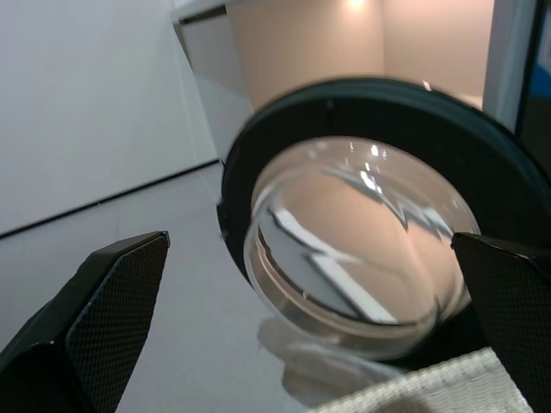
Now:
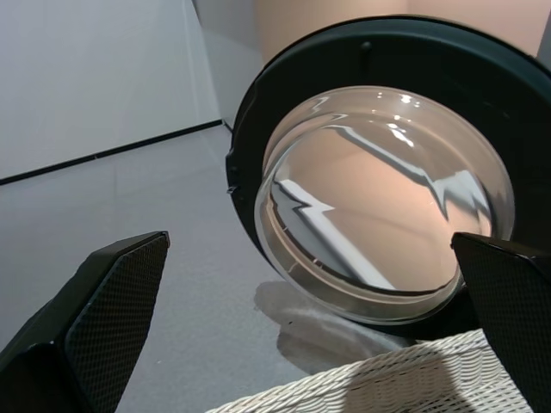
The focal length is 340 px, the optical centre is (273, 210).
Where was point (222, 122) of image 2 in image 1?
[219, 161]
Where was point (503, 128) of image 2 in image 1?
[460, 171]
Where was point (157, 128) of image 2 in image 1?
[156, 171]
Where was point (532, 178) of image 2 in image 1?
[493, 214]
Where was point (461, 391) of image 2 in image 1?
out of view
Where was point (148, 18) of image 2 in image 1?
[144, 70]
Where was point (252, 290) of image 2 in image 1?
[255, 327]
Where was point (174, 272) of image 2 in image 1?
[178, 314]
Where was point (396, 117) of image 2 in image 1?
[364, 166]
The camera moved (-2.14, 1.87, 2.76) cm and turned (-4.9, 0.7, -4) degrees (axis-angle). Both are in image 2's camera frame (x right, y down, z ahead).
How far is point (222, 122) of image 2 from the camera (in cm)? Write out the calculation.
In image 1: (219, 161)
Lens distortion: small
With the camera's turn undone = (219, 161) rotated by (4.9, -0.7, 4) degrees = (218, 127)
Shift in y = 127 - 122 = 5 px, too small to triangulate
Depth by eye ≈ 181.5 cm
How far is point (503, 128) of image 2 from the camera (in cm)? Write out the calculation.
In image 1: (460, 171)
Lens distortion: small
With the camera's turn undone = (460, 171) rotated by (4.9, -0.7, 4) degrees = (460, 155)
Shift in x = 460 - 503 = -43 px
Pixels from centre = 460 - 273 = 187 px
Depth = (focal length * move right - pixels from centre * move ahead) / shift = (340 * (-2.14) - 187 * 2.76) / (-43) = (-727.6 - 516.12) / (-43) = -1243.72 / (-43) = 28.9 cm
